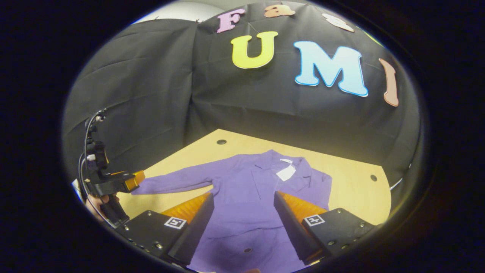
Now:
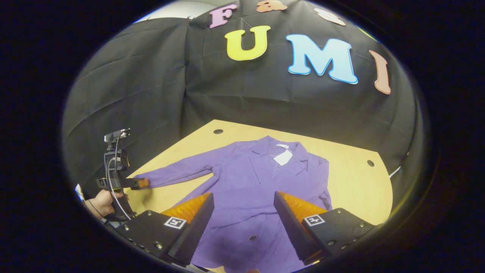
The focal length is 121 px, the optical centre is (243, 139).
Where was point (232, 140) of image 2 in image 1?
[235, 152]
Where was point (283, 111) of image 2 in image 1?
[289, 124]
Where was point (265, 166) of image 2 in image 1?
[267, 181]
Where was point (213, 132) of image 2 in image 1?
[217, 142]
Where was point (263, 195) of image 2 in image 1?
[262, 209]
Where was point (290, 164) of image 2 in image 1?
[293, 180]
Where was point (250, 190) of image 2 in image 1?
[249, 206]
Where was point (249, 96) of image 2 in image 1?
[255, 107]
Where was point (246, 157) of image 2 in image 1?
[248, 171]
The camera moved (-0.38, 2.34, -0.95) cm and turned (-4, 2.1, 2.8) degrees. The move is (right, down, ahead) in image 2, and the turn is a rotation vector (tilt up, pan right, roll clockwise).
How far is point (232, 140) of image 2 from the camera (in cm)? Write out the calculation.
In image 1: (235, 152)
Lens distortion: small
Without the rotation = (235, 152) rotated by (4, -2.1, -2.8) degrees = (231, 144)
Parallax in y = 144 - 140 = 4 px, too small to triangulate
Depth by eye ≈ 54.2 cm
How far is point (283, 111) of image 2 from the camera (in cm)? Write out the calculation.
In image 1: (289, 124)
Lens distortion: too large to triangulate
Depth by eye ≈ 56.5 cm
